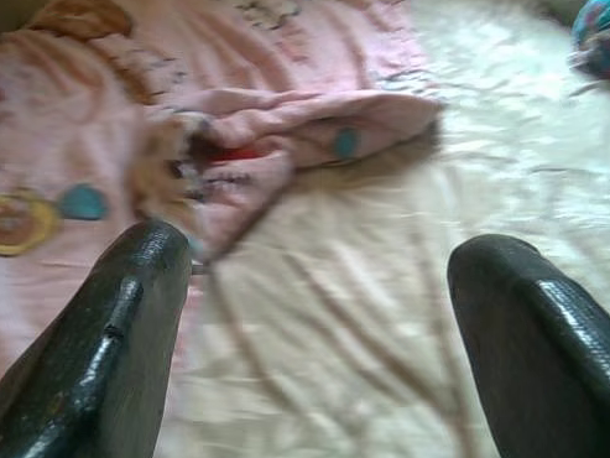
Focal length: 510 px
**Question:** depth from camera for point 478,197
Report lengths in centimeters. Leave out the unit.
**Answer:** 63.8

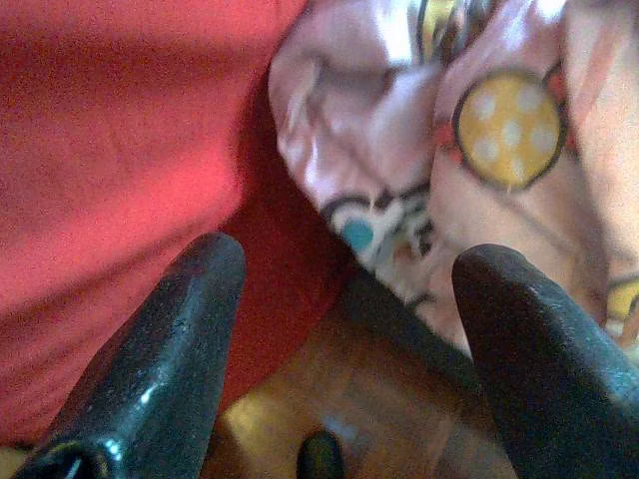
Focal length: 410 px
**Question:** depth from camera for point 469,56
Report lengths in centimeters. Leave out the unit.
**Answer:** 24.0

